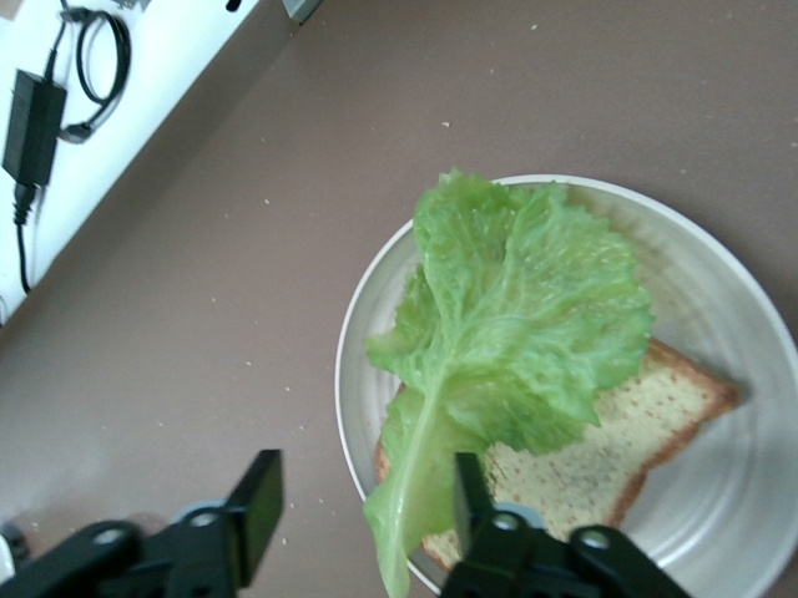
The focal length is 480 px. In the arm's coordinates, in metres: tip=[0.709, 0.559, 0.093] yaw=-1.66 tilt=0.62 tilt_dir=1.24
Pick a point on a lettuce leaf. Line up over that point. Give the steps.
Lettuce leaf: pixel (525, 318)
Where the gripper would land: (435, 446)
Offset right in the image ≈ 0.035 m
Offset up in the image ≈ 0.052 m
Image right, in the arm's axes = (cos(yaw), sin(yaw)) = (cos(-1.66), sin(-1.66)) = (-0.089, -0.996)
Image up, in the arm's axes = (-sin(yaw), cos(yaw)) = (0.996, -0.089)
Move = offset right × image right + offset up × image up = 0.035 × (-0.089, -0.996) + 0.052 × (0.996, -0.089) = (0.049, -0.039) m
New position = tip + move = (0.709, 0.559) + (0.049, -0.039) = (0.758, 0.520) m
Length of the move = √(0.049² + (-0.039)²) = 0.063 m
Already lined up (within 0.02 m)? 0.063 ≥ 0.02, so no
